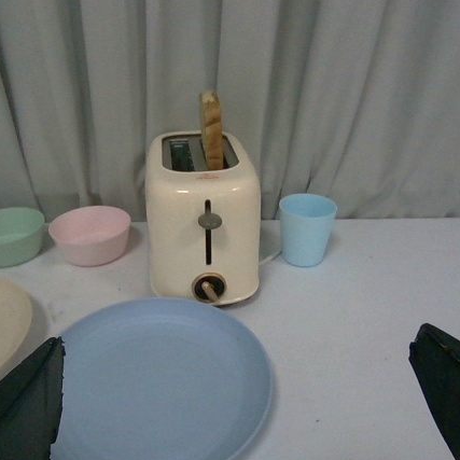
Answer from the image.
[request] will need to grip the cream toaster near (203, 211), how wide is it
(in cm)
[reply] 12.4
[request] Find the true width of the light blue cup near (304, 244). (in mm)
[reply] 64
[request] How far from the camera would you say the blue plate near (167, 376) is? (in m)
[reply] 0.427
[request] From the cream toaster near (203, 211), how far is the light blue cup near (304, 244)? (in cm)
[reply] 19.6
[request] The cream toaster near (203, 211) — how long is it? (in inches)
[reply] 7.3
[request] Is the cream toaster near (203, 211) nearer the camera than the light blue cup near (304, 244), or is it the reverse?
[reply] cream toaster
